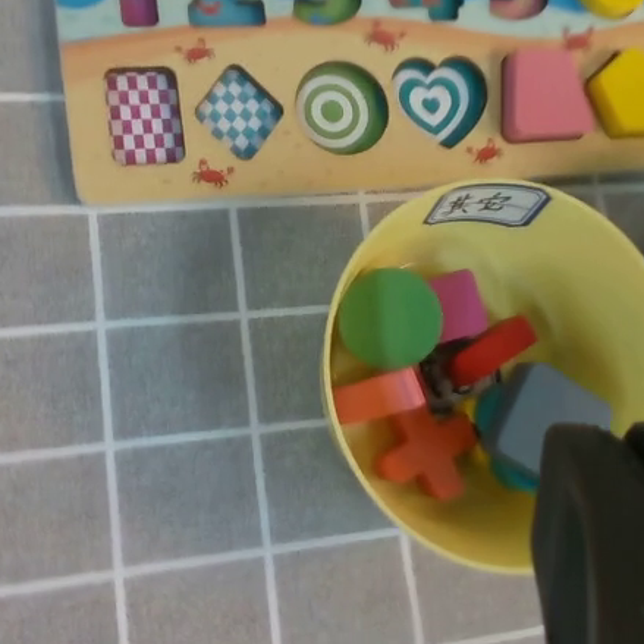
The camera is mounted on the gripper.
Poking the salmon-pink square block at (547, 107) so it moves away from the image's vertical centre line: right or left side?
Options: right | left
left
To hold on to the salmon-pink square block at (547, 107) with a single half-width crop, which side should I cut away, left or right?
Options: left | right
left
